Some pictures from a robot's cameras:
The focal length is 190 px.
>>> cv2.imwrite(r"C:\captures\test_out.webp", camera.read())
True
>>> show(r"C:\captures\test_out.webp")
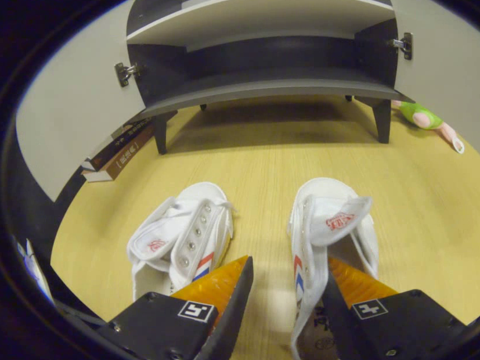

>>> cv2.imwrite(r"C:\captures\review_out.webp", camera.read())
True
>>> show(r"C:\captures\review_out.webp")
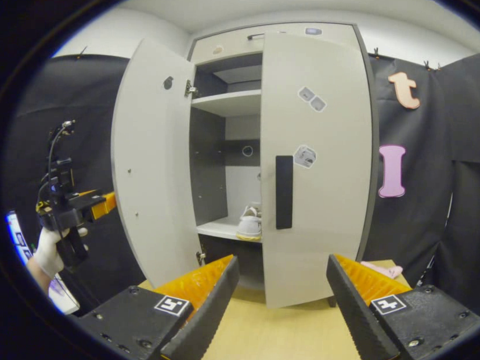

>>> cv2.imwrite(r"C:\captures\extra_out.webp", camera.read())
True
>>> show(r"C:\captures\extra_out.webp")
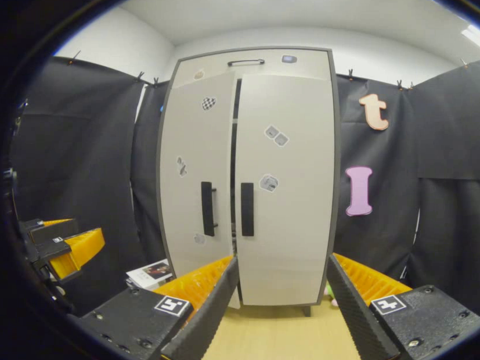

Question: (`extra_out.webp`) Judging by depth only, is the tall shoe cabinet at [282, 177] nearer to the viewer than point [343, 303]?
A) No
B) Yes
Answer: A)

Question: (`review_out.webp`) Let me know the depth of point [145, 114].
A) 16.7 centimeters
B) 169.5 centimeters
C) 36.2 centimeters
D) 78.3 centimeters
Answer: C)

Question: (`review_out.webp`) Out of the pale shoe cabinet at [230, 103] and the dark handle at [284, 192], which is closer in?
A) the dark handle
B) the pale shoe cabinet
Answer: A)

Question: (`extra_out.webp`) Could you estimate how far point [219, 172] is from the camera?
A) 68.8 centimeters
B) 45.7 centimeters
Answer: B)

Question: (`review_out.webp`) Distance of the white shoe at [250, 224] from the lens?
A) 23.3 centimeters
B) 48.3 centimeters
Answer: B)

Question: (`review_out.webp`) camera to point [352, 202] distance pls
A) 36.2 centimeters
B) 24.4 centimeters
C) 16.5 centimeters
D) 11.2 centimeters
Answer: A)

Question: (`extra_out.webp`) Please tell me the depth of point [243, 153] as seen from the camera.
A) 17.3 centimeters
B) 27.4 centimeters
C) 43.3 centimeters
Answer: C)

